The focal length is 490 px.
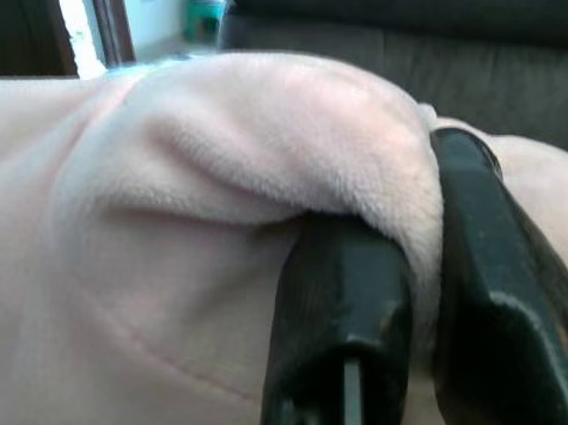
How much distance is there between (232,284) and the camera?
79 mm

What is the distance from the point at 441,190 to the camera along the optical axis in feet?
0.21

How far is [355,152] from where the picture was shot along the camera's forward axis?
60mm

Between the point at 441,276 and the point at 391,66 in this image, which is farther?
the point at 391,66

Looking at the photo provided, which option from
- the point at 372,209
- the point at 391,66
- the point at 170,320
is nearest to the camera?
the point at 372,209

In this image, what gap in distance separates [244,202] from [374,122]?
2.1 cm

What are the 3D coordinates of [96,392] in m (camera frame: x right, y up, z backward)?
(-0.032, -0.031, -0.089)

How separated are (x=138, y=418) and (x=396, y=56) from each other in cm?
65.4

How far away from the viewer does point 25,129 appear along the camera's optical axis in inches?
4.55

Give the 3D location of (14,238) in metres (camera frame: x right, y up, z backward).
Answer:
(-0.052, -0.005, -0.099)

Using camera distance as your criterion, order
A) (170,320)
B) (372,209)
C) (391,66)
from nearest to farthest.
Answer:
1. (372,209)
2. (170,320)
3. (391,66)

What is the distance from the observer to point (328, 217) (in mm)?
64

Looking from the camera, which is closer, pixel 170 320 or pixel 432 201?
pixel 432 201

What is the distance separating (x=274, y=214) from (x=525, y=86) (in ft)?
2.19

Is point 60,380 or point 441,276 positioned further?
point 60,380

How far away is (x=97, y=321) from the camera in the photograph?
8.3 centimetres

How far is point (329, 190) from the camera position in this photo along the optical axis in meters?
0.06

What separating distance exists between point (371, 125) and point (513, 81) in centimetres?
66.1

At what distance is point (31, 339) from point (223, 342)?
37 mm

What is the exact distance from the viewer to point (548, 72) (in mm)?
614

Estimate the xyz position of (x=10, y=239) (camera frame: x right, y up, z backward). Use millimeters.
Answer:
(-53, -5, -99)

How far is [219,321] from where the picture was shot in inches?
3.19

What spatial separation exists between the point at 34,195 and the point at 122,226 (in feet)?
0.11
